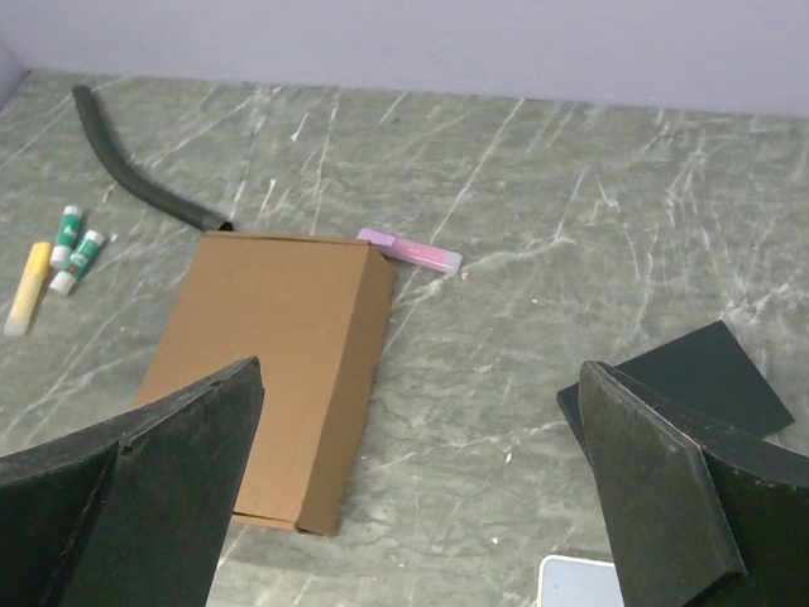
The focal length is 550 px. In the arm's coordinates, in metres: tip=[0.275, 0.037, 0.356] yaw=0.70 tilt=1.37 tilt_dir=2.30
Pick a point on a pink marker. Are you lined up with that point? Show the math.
Pink marker: pixel (397, 247)
Spot straight below the gripper: (504, 523)
Gap right in the picture ≈ -0.097 m
Gap up in the picture ≈ 0.273 m
Picture right, in the arm's axes = (cos(yaw), sin(yaw)) = (cos(0.70), sin(0.70)) = (0.765, 0.644)
Picture up, in the arm's axes = (-sin(yaw), cos(yaw)) = (-0.644, 0.765)
Move = gap right · picture right + gap up · picture up = -0.097 · (0.765, 0.644) + 0.273 · (-0.644, 0.765) = (-0.250, 0.146) m
Target = tip + move = (0.275, 0.037) + (-0.250, 0.146) = (0.025, 0.183) m
Length of the move = √((-0.250)² + 0.146²) = 0.290 m
Lined up (within 0.02 m)? 0.290 ≥ 0.02, so no
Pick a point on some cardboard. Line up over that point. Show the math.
Cardboard: pixel (285, 296)
Spot straight below the gripper: (504, 523)
Gap right in the picture ≈ -0.190 m
Gap up in the picture ≈ 0.192 m
Picture right, in the arm's axes = (cos(yaw), sin(yaw)) = (cos(0.70), sin(0.70)) = (0.765, 0.644)
Picture up, in the arm's axes = (-sin(yaw), cos(yaw)) = (-0.644, 0.765)
Move = gap right · picture right + gap up · picture up = -0.190 · (0.765, 0.644) + 0.192 · (-0.644, 0.765) = (-0.269, 0.025) m
Target = tip + move = (0.275, 0.037) + (-0.269, 0.025) = (0.006, 0.062) m
Length of the move = √((-0.269)² + 0.025²) = 0.270 m
Lined up to begin with (within 0.02 m)? 0.270 ≥ 0.02, so no
